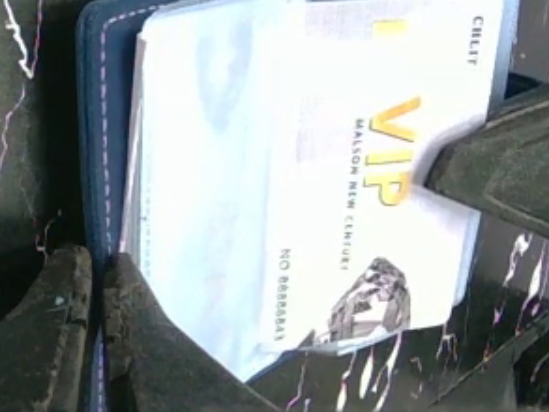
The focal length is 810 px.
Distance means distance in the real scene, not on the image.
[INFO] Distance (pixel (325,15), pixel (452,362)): 0.21 m
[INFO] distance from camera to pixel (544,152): 0.20 m
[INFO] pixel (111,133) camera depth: 0.13 m
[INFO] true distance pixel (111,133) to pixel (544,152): 0.11 m
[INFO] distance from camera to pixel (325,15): 0.17 m
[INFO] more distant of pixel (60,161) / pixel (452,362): pixel (452,362)
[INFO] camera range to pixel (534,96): 0.21 m
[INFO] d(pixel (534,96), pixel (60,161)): 0.12 m
